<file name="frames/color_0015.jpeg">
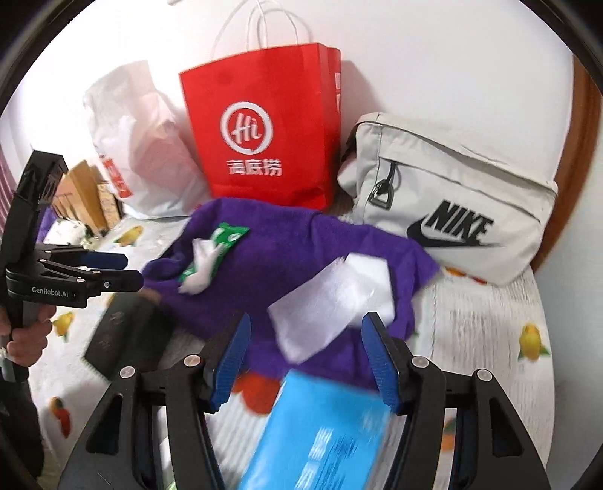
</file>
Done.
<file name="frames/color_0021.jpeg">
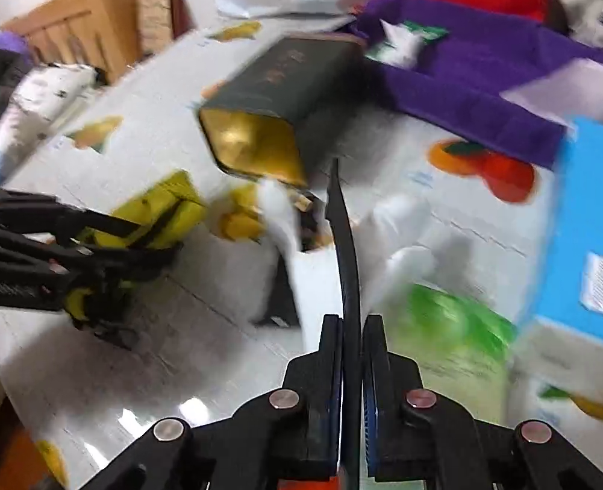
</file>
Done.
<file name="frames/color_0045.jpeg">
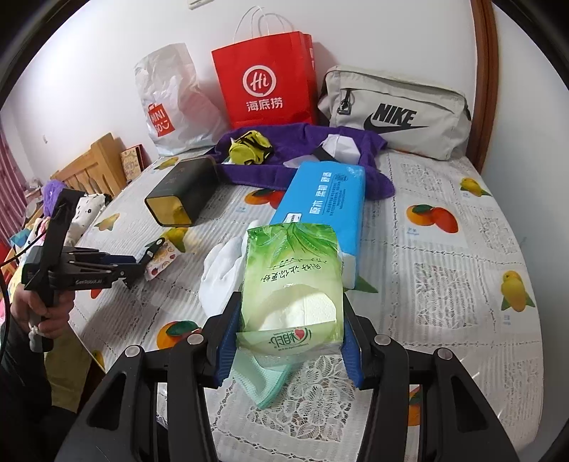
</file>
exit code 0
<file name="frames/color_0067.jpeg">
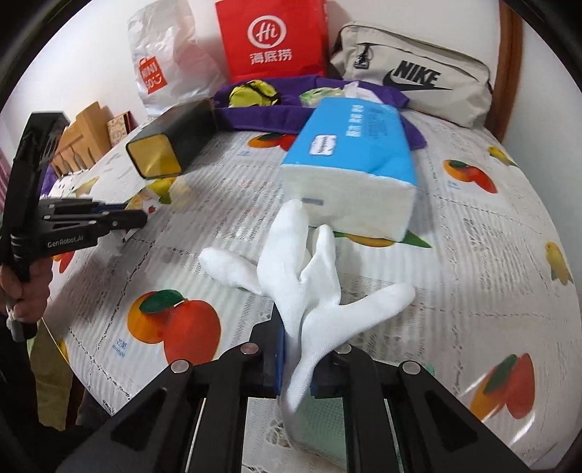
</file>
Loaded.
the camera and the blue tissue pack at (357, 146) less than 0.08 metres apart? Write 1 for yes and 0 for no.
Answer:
0
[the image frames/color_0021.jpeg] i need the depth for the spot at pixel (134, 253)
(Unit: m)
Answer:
around 0.189 metres
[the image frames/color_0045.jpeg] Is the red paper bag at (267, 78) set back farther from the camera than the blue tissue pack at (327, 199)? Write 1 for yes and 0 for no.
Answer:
1
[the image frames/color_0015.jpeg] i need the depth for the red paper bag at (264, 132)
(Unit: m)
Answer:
around 0.291 metres
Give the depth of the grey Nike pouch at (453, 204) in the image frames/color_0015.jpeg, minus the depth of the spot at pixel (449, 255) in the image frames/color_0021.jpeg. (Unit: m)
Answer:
0.040 metres
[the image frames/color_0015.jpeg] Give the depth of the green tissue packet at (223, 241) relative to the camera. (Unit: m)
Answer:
around 0.344 metres
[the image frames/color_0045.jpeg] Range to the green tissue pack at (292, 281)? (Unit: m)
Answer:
around 0.105 metres
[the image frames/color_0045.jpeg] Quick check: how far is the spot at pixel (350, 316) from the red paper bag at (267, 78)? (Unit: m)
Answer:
around 0.534 metres
